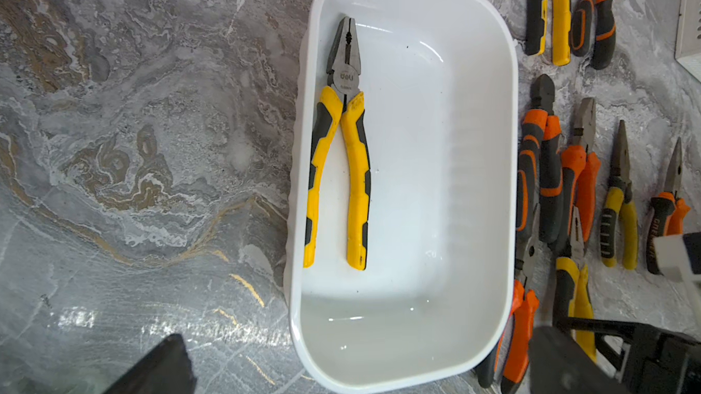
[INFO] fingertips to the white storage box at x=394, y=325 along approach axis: 4.5in
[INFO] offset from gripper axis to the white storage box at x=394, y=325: 1.0in right, 5.6in down
